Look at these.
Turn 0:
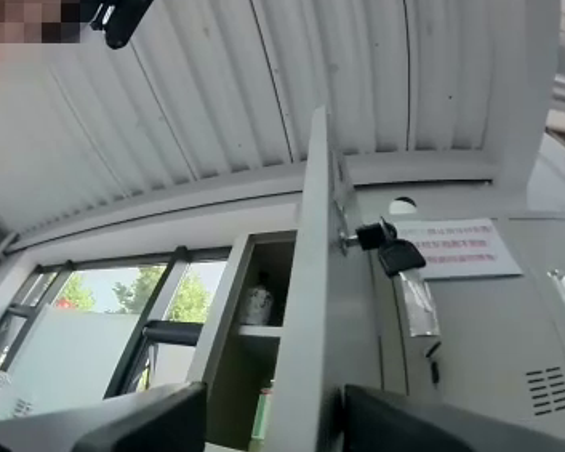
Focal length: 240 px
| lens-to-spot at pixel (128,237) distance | 1.80 m. |
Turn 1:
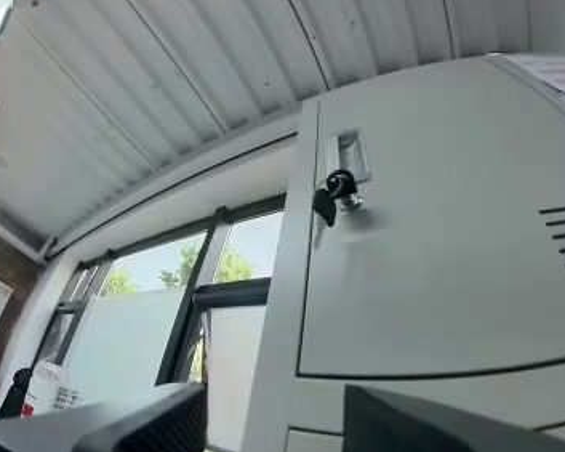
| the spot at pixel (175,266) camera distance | 1.72 m. |
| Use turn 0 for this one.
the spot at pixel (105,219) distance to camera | 1.83 m. |
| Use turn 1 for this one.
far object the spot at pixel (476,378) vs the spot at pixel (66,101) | The spot at pixel (66,101). |
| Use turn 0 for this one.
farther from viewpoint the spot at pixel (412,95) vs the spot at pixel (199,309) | The spot at pixel (199,309). |
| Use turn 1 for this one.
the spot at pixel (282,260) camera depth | 0.20 m. |
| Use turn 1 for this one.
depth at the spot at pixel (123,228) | 2.05 m. |
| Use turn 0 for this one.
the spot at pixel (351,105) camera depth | 1.32 m. |
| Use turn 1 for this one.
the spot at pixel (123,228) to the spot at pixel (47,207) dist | 1.63 m. |
